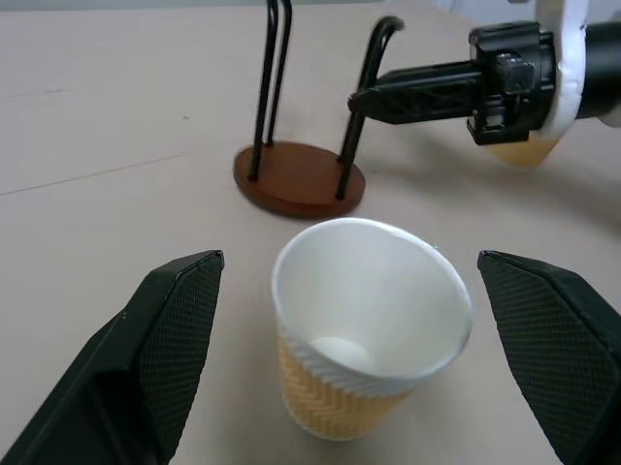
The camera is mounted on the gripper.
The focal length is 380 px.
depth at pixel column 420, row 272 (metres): 0.164
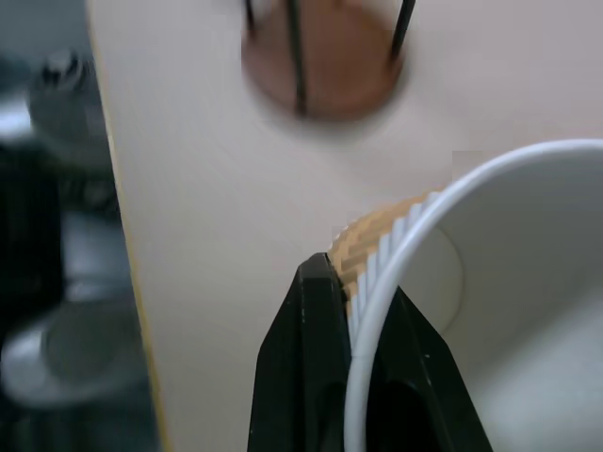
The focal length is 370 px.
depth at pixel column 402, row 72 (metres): 0.226
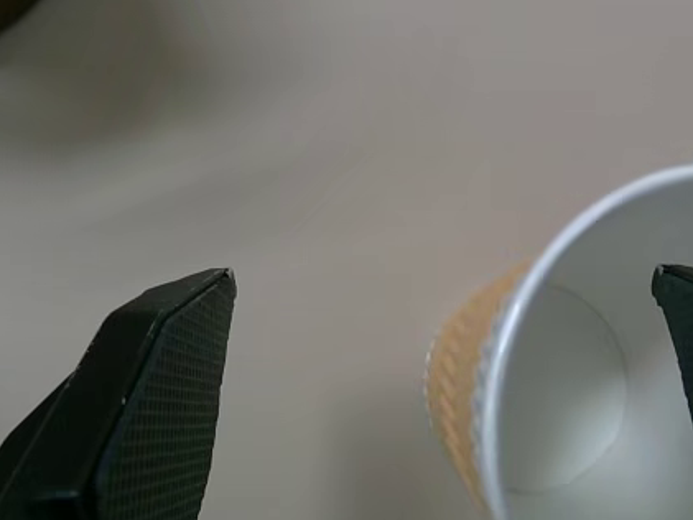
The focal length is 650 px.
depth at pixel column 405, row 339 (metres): 0.165
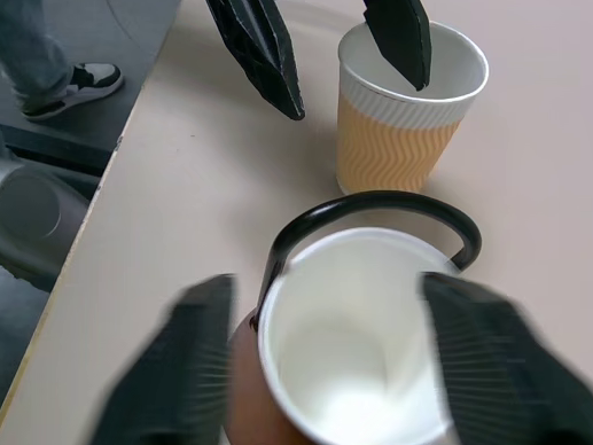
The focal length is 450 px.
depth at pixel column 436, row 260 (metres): 0.161
